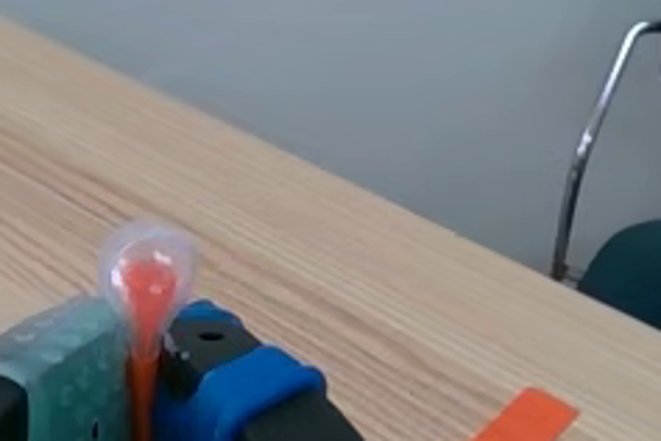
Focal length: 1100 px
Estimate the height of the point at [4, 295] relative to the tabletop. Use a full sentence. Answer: Measured up from the tabletop, the point at [4, 295] is at 0.0cm.
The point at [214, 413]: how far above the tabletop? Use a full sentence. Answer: Relative to the tabletop, the height of the point at [214, 413] is 17.9cm.
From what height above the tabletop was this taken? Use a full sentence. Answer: The lens's height over the tabletop is 24.9cm.
